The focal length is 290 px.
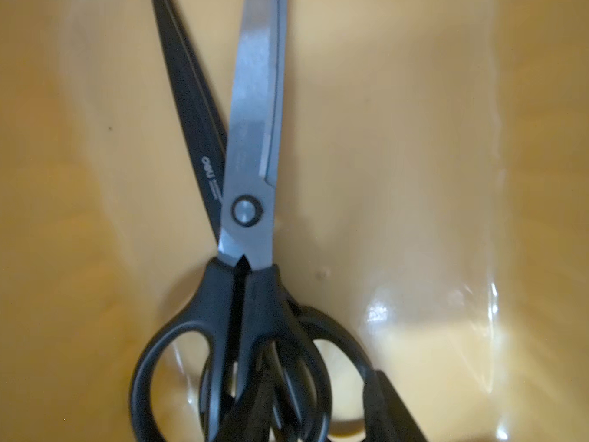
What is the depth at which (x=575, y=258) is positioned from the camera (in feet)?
0.26

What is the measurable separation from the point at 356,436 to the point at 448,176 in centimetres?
10.6

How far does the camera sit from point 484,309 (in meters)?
0.11

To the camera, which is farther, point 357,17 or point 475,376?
point 475,376

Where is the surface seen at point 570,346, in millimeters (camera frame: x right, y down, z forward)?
(87, 37, 85)

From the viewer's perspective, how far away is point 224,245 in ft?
0.30

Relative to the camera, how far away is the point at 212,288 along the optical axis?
0.09 meters

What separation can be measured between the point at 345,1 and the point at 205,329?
0.339 feet

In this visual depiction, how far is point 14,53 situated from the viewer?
82mm

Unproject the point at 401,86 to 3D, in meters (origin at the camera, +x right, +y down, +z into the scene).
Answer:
(0.035, -0.041, 0.093)

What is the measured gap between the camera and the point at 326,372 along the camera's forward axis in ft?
0.31

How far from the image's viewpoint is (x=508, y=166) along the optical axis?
94 mm

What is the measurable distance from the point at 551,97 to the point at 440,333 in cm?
8.3

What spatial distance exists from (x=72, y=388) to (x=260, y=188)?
0.248ft

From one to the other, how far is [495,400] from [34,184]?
0.18 meters

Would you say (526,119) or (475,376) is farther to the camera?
(475,376)

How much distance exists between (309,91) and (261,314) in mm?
68

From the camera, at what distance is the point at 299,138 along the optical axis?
3.83 inches

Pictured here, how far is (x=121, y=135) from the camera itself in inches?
3.90

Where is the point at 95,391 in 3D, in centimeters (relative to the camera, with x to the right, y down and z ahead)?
(-6.1, 4.9, 9.5)

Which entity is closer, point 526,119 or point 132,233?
point 526,119
